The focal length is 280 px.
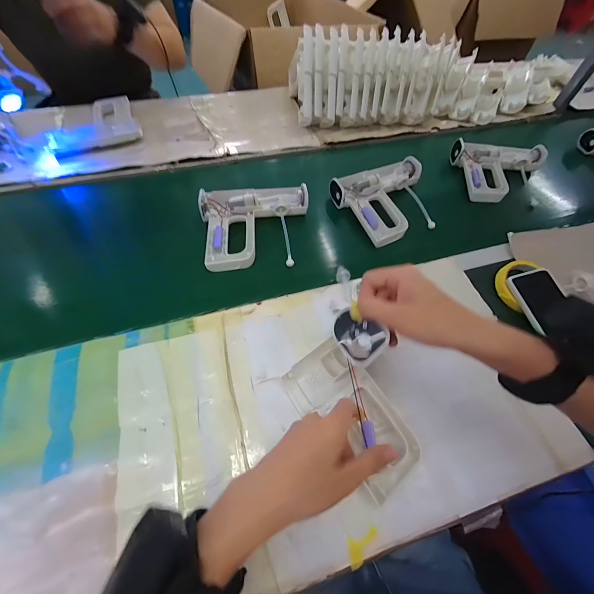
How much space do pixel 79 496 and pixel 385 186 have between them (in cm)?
72.4

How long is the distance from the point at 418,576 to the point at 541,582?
293mm

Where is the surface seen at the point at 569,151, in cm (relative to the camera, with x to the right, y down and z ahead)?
(82.6, -44.3, 85.3)

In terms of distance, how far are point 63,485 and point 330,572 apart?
0.316 meters

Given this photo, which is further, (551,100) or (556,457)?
(551,100)

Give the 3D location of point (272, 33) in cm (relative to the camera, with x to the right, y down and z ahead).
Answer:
(-7.1, -78.1, 83.4)

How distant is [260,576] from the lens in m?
0.295

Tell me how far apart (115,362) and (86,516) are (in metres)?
0.173

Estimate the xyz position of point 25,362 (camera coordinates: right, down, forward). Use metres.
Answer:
(-0.380, 0.091, 0.393)

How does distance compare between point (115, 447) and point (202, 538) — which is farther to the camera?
point (115, 447)

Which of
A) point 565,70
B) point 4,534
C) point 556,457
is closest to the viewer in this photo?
point 4,534

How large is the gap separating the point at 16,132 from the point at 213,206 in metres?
0.557

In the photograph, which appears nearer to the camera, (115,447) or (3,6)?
(115,447)

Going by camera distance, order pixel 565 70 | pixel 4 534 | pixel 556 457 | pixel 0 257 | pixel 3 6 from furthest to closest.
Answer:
1. pixel 565 70
2. pixel 0 257
3. pixel 3 6
4. pixel 556 457
5. pixel 4 534

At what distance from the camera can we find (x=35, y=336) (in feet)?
3.654

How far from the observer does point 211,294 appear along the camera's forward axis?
118.3cm

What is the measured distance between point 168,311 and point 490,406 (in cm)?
112.0

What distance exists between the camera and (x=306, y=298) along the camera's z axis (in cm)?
47.2

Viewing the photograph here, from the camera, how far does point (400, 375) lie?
1.353 ft

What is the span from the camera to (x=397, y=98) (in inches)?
31.29

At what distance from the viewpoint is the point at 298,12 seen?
1.413 metres

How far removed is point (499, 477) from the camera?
0.359 m

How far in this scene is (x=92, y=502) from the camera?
0.315 m
